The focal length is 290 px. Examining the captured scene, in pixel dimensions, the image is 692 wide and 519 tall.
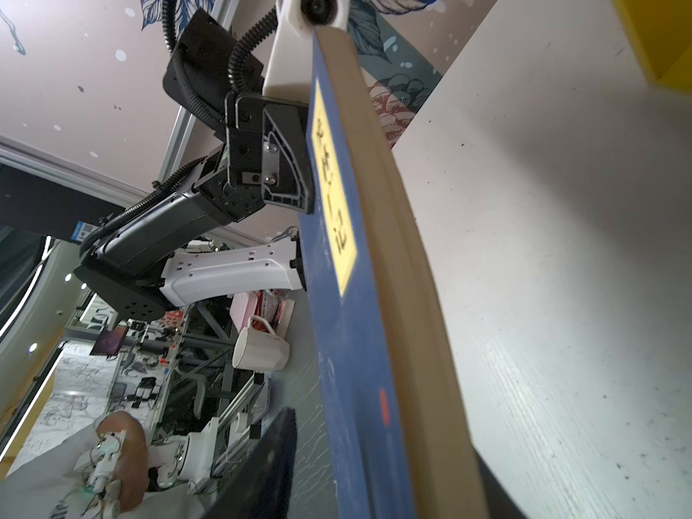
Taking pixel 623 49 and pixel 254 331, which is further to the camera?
pixel 254 331

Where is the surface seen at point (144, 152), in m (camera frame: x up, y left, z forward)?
(0.208, 0.416, 0.631)

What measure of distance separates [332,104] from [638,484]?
0.30 meters

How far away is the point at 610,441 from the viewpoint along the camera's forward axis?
0.678 feet

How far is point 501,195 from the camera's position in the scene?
350 millimetres

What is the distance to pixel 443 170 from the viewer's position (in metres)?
0.46

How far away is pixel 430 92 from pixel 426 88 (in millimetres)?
12

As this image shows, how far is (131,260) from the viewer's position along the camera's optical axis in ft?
1.21

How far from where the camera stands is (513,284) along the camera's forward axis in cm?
30.5

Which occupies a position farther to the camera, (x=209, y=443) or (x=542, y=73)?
(x=209, y=443)

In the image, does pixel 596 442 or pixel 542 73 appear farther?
pixel 542 73

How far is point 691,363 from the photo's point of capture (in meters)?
0.18

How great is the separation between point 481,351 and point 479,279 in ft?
0.26

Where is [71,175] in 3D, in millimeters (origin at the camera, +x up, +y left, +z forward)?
(157, 546, 616)

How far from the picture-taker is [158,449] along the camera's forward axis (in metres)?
0.85

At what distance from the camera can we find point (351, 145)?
0.08 m

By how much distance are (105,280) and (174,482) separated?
739mm

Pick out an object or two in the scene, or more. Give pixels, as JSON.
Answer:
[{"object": "cover", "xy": [354, 336]}]
